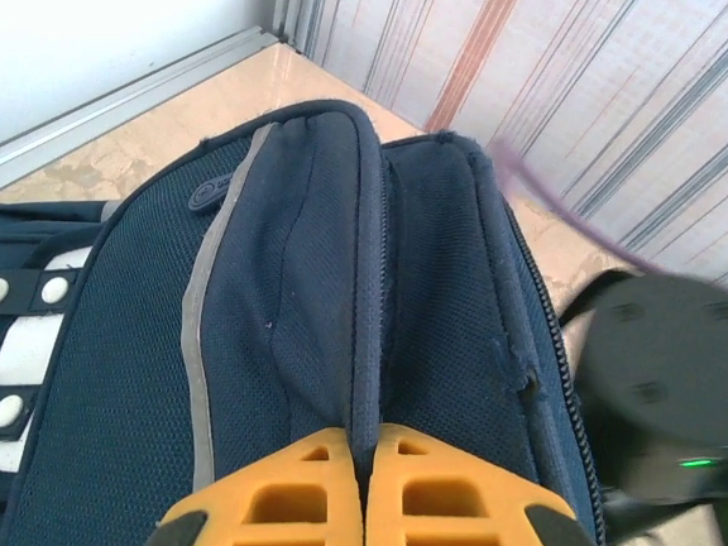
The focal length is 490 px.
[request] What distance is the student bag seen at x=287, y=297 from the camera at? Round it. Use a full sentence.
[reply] Judging by eye, the student bag seen at x=287, y=297 is 13 cm from the camera.
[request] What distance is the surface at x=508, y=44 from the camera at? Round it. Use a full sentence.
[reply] Judging by eye, the surface at x=508, y=44 is 57 cm from the camera.
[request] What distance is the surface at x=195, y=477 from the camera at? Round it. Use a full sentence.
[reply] Judging by eye, the surface at x=195, y=477 is 12 cm from the camera.
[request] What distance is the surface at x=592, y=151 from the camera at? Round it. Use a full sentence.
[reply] Judging by eye, the surface at x=592, y=151 is 59 cm from the camera.
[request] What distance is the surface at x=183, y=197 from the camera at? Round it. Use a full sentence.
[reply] Judging by eye, the surface at x=183, y=197 is 16 cm from the camera.
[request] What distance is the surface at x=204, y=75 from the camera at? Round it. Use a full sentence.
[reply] Judging by eye, the surface at x=204, y=75 is 56 cm from the camera.
